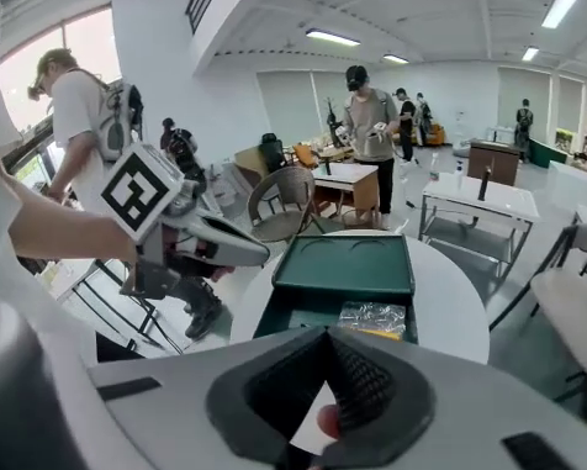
Q: The spot at pixel [460, 151] is how far from the camera? Report lengths in centimetres. Number only.
A: 335
Q: What is the distance between the camera and the spot at pixel [400, 174]? Report lengths in centimetres. Number only.
A: 309
Q: What's the depth of the spot at pixel [350, 262] in this frame? Report lengths in centimetres. Number only.
A: 33
Q: Depth of the spot at pixel [334, 64] from the viewer? Report lengths in centimetres. Number only.
A: 418
Q: What's the distance from my viewpoint to the spot at pixel [234, 354]? Report lengths in centimetres. Number only.
A: 7
Q: Say the depth of the spot at pixel [433, 183]. Report lengths in centimetres. Number only.
A: 99
Q: From the camera, how far is the spot at pixel [361, 221]? Report lengths in centimetres. Number only.
A: 148
